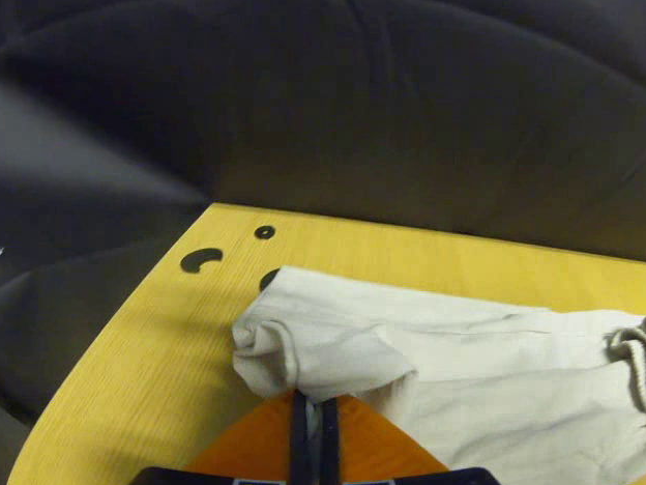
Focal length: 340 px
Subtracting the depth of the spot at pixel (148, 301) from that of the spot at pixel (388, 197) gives 8 cm.
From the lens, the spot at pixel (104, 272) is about 38 cm away.
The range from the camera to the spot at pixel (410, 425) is 17 cm.
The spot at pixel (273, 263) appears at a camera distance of 32 cm.
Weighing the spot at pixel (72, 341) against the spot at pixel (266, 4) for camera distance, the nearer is the spot at pixel (266, 4).
